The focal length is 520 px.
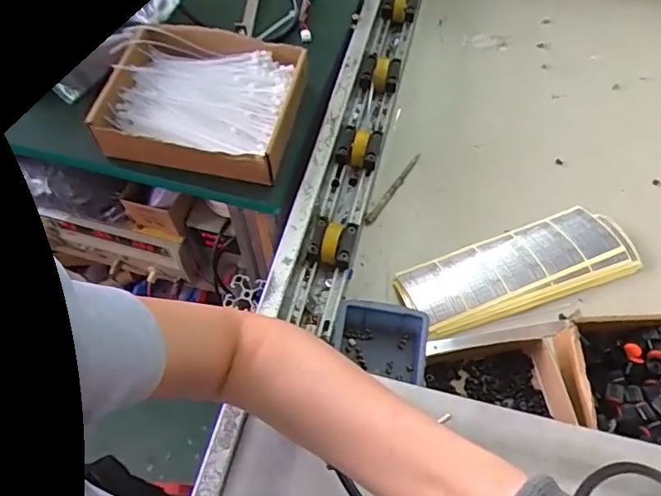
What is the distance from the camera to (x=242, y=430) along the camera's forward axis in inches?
18.54

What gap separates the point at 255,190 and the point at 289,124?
10.5cm

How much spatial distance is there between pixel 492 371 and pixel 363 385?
0.278m

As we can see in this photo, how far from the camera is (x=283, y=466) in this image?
1.500 ft

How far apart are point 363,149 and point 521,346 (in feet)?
0.997

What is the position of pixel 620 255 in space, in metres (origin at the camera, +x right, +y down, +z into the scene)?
(0.352, 0.009, 0.630)

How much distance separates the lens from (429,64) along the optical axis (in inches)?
32.76

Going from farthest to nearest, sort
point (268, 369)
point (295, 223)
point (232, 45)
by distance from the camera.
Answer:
point (232, 45) → point (295, 223) → point (268, 369)

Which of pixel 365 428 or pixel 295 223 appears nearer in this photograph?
pixel 365 428

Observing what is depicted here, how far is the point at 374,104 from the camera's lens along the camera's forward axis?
0.742m

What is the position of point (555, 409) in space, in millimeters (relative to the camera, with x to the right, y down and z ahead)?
(233, 167, 537)

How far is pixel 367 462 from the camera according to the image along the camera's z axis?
302 mm

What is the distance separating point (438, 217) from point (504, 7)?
0.454m

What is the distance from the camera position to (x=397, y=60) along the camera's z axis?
733 mm

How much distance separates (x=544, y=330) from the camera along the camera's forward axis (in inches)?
23.53

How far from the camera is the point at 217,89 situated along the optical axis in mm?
633

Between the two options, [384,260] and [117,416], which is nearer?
[384,260]

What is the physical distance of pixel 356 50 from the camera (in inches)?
27.47

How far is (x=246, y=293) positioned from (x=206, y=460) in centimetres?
17.1

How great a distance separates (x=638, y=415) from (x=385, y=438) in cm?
37.4

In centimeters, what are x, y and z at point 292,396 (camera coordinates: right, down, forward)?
(-2.4, 9.5, 33.2)

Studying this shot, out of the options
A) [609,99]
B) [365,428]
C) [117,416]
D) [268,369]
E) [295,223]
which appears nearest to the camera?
[365,428]

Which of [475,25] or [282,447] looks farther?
[475,25]
